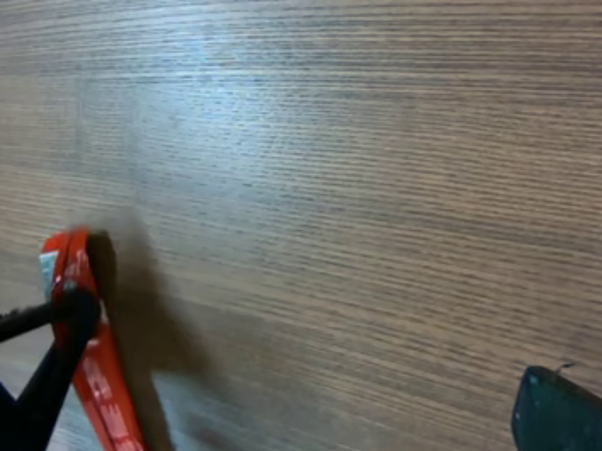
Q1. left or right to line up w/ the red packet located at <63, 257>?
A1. To center on the red packet located at <63, 257>, the arm must translate left.

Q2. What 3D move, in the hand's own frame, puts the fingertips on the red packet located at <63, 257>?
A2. In the end effector's own frame, reaching the red packet located at <63, 257> takes a move of 0.096 metres left, 0.077 metres down and 0.168 metres forward.

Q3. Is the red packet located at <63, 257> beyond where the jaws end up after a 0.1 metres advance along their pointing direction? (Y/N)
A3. Y

